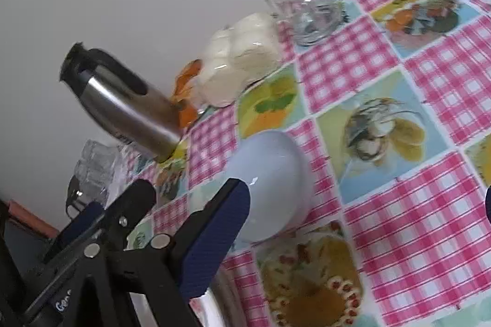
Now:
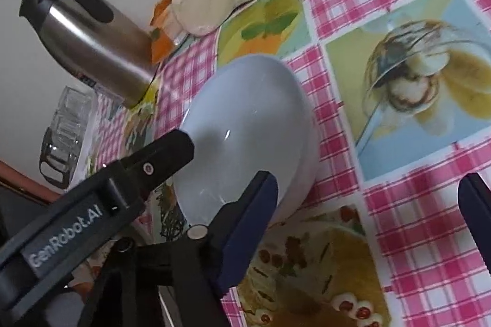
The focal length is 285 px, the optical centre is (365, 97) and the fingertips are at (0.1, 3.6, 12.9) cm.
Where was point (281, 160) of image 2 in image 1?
[291, 195]
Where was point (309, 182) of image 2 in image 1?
[308, 208]
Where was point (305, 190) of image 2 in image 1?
[305, 213]
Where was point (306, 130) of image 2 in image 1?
[304, 176]
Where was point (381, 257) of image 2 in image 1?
[356, 250]
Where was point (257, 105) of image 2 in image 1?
[273, 161]
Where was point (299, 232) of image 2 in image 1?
[304, 241]
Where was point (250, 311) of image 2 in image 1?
[272, 300]
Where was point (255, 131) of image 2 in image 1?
[273, 178]
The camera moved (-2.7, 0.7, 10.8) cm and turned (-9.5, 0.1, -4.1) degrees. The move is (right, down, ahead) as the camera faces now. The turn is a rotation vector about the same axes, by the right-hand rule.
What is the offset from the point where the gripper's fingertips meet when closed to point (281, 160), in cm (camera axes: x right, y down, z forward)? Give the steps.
Same point in image 1: (291, 195)
Lens distortion: too large to triangulate
Depth ≈ 17.6 cm
Right of the camera ≈ -5.4 cm
Down from the camera ≈ 4.1 cm
Offset = (right, down, depth) - fingertips = (-5.4, 4.1, 17.6) - (0.1, 3.6, 12.9) = (-5.5, 0.5, 4.7) cm
Between the fingers? no
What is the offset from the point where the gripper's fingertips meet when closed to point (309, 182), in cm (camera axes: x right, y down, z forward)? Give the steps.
Same point in image 1: (308, 208)
Lens distortion: too large to triangulate
Depth ≈ 13.7 cm
Right of the camera ≈ -2.8 cm
Down from the camera ≈ 4.3 cm
Offset = (right, down, depth) - fingertips = (-2.8, 4.3, 13.7) - (0.1, 3.6, 12.9) = (-2.9, 0.7, 0.8) cm
Between the fingers? maybe
